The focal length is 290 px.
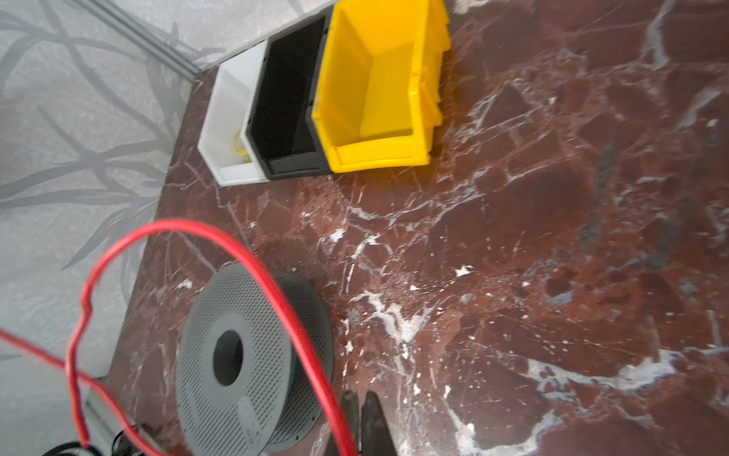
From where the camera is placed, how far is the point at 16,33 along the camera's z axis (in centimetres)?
53.3

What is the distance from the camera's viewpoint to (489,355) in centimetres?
24.6

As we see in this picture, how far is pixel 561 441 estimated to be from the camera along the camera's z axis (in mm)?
209

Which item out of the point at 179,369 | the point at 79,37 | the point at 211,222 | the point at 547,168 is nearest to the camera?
the point at 547,168

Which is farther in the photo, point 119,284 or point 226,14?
point 119,284

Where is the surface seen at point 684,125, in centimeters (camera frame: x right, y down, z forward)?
(23.3, -6.9, 22.2)

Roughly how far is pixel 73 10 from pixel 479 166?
854 millimetres

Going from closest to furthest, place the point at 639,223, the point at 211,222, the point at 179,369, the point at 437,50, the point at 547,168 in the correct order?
the point at 639,223, the point at 547,168, the point at 437,50, the point at 179,369, the point at 211,222

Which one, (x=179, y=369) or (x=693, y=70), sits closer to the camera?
(x=693, y=70)

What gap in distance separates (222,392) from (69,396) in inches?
23.00

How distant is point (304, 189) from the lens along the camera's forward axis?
1.373 feet

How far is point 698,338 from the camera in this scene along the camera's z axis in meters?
0.190

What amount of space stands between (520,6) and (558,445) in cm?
37.6

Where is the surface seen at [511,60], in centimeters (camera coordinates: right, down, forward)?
(14.8, -15.8, 30.4)

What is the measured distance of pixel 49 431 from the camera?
572 millimetres

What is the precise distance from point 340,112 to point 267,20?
404 mm

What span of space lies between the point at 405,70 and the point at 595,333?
322mm

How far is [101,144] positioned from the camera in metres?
0.637

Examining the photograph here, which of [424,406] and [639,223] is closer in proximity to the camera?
[639,223]

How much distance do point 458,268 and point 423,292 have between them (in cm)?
4.1

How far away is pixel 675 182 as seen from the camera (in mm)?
216

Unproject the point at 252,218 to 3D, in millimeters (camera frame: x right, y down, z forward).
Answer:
(-182, -13, 467)

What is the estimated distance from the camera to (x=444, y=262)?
0.942ft
